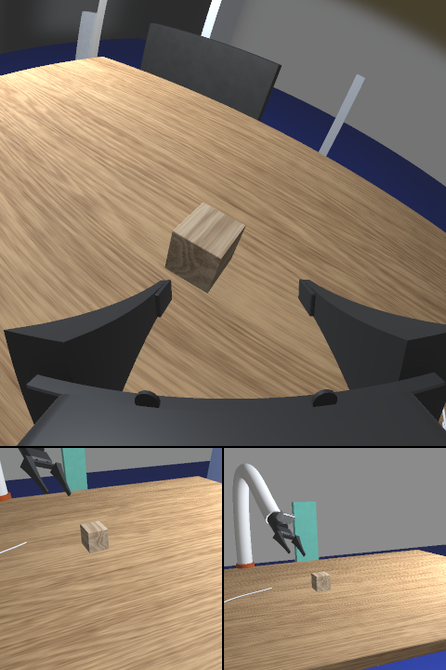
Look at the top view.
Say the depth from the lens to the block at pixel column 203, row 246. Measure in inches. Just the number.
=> 10.3
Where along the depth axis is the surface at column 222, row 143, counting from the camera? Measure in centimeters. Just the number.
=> 55.1
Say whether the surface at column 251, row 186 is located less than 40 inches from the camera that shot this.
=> yes
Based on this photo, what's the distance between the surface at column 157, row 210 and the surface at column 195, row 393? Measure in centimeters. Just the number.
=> 22.2
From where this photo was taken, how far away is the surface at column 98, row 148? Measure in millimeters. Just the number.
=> 428
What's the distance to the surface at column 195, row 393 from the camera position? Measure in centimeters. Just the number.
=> 21.2
